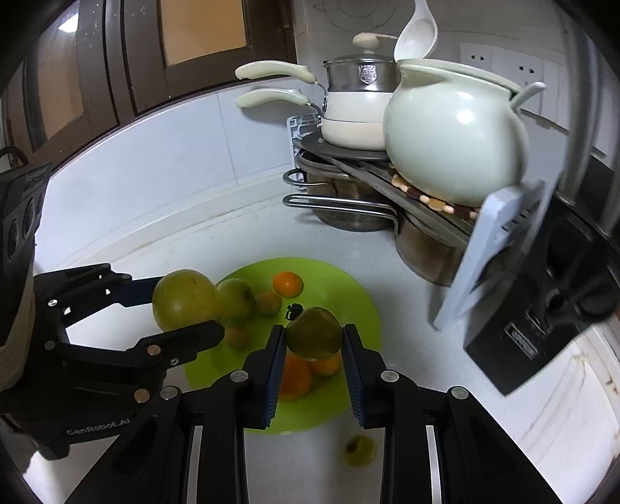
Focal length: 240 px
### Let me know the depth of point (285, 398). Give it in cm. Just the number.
18.7

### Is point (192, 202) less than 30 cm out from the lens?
nope

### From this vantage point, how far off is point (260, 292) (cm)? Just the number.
29.8

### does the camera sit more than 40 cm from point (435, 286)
nope

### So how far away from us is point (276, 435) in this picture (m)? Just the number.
0.178

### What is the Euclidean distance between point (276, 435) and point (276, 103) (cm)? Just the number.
50.8

